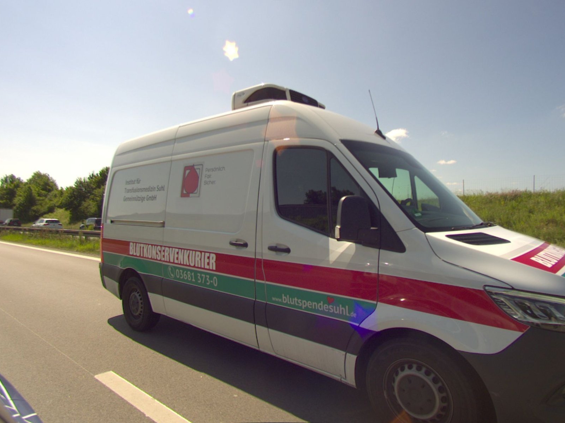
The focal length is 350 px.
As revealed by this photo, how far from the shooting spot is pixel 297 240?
3593 mm

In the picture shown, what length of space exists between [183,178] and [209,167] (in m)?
0.53

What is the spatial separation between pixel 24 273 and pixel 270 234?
9.27 metres

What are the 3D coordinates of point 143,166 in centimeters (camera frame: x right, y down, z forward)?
(-181, -57, 455)

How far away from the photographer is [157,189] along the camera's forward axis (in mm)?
4155

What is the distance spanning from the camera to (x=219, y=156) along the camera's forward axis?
192 inches

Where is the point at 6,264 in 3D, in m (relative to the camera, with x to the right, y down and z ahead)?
(-9.06, 1.68, 11.50)

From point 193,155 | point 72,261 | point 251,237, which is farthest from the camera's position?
point 72,261

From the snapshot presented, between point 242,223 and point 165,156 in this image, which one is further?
point 165,156

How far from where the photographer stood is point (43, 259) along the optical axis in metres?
12.7

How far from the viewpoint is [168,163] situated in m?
4.33

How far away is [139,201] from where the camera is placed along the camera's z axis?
4713mm

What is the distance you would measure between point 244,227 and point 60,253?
47.5ft

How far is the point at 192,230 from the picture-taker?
15.1 feet

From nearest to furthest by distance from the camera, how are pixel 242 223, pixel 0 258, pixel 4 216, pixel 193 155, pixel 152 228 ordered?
pixel 242 223 → pixel 152 228 → pixel 193 155 → pixel 0 258 → pixel 4 216

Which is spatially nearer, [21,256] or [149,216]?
[149,216]

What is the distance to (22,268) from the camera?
10.5m

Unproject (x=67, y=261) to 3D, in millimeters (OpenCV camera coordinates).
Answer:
(-7308, 1666, 11928)

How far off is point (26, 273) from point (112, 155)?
6452mm

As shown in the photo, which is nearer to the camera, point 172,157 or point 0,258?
point 172,157

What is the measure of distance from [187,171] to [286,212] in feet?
5.32

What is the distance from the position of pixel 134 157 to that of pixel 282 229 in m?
2.40

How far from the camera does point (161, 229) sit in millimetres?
3902
